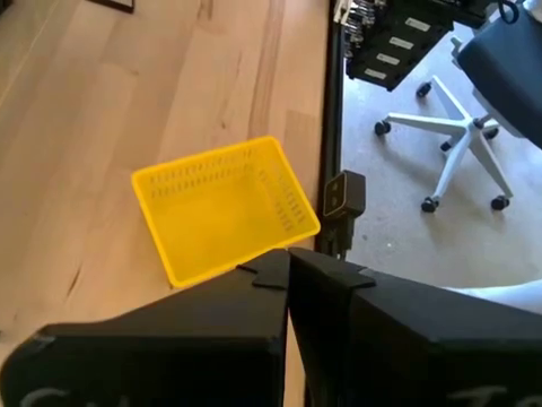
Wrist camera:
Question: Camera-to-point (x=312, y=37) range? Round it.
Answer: 57 cm

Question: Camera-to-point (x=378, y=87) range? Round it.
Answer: 187 cm

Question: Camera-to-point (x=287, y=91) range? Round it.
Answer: 51 cm

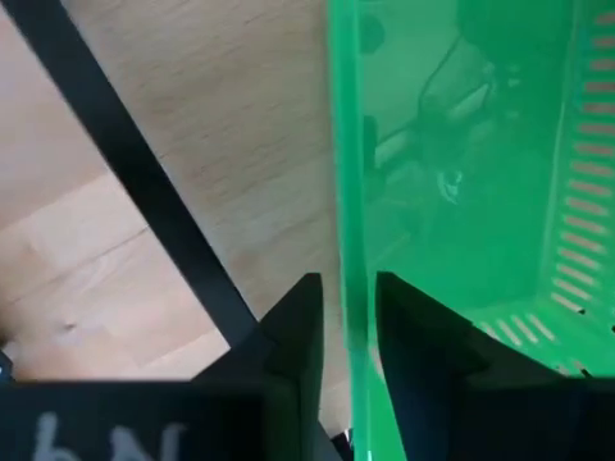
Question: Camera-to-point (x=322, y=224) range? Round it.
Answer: 15 cm

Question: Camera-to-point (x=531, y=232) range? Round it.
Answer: 18 cm

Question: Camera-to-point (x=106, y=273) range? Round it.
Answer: 29 cm

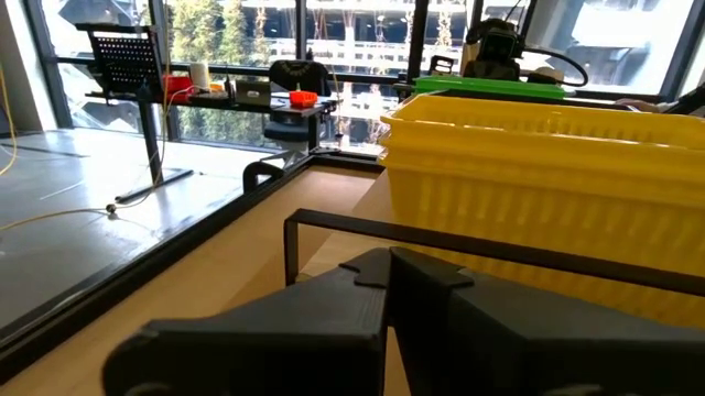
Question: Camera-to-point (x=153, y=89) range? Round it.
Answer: 232 cm

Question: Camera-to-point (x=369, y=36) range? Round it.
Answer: 313 cm

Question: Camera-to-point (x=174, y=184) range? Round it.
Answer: 315 cm

